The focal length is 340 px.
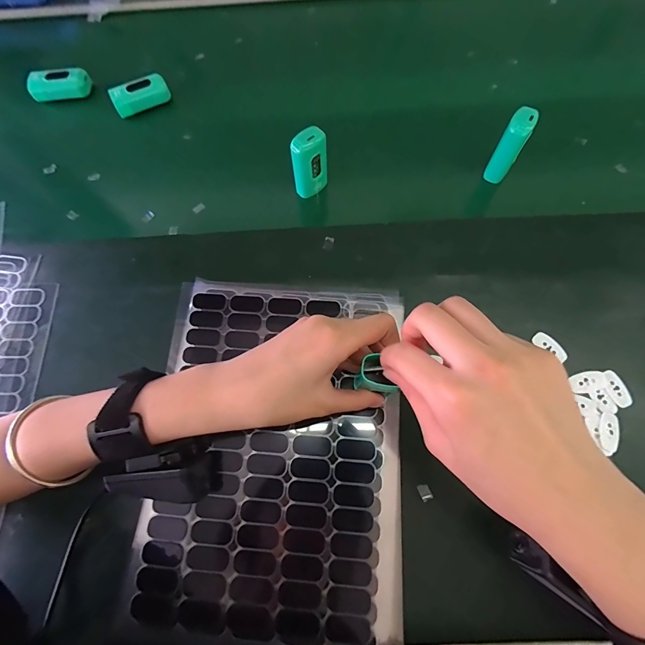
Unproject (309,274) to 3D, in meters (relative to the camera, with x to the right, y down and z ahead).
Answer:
(-0.013, -0.047, 0.333)

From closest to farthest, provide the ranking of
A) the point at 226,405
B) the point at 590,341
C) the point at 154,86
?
the point at 226,405, the point at 590,341, the point at 154,86

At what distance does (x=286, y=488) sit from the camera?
0.876 feet

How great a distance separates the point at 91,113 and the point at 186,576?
1.694ft

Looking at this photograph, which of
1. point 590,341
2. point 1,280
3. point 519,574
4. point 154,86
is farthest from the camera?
point 154,86

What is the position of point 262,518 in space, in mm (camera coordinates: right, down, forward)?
(-46, 149, 261)

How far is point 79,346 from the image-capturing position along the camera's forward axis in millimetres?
318

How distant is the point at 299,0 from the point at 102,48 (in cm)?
28.9

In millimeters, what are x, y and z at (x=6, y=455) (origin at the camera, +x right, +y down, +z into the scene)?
(-204, 86, 222)

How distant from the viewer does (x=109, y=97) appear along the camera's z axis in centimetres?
40.8

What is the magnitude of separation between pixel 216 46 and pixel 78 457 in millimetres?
510

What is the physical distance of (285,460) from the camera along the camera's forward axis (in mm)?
273

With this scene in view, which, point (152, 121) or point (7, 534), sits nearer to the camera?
point (7, 534)

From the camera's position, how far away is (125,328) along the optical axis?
31.8 centimetres

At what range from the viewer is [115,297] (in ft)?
1.084

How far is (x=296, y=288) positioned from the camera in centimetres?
32.4

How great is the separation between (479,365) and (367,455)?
14.7 centimetres

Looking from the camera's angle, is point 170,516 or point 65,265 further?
point 65,265

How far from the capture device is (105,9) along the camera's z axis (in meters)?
0.481

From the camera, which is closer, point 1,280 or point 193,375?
point 193,375

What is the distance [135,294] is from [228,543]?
23.5 cm

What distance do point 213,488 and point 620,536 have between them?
0.253 metres

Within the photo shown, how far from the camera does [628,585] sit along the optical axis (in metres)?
0.155
